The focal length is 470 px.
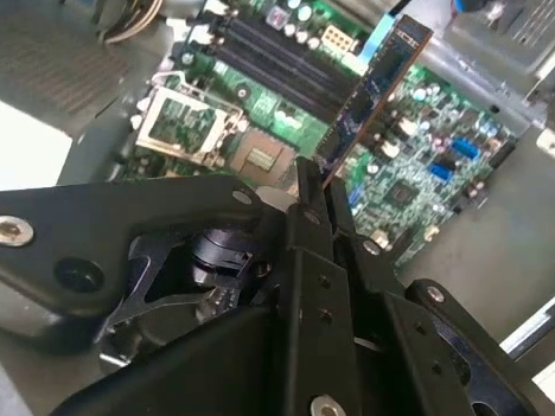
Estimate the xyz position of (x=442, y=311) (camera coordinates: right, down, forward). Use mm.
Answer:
(39, 24, 107)

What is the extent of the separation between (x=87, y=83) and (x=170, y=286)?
0.184 metres

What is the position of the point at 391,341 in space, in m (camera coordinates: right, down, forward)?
(0.021, 0.025, 0.086)

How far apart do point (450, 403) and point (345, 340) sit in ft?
0.062

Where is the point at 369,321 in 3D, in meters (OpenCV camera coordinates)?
(0.019, 0.024, 0.097)

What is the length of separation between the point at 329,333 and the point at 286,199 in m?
0.061

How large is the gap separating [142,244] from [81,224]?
0.012m

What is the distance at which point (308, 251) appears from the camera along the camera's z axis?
0.334ft

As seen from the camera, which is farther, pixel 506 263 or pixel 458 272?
pixel 458 272

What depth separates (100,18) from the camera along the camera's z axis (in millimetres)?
320

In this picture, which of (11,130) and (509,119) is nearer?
(11,130)

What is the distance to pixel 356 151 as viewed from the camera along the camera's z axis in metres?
0.351

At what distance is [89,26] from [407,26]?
0.251 m

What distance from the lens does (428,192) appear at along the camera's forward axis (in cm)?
36.6

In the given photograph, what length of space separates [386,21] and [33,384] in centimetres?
28.6

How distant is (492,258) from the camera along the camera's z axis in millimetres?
316

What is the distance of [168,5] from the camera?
313mm

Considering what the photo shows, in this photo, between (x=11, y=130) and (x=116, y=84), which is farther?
(x=116, y=84)

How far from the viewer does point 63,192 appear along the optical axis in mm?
85

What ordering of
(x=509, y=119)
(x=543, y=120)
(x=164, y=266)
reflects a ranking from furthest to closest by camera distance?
(x=509, y=119)
(x=543, y=120)
(x=164, y=266)

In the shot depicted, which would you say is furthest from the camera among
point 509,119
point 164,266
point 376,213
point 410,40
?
point 376,213

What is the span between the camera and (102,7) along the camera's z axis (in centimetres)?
31.7

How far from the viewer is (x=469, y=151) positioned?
0.341 meters
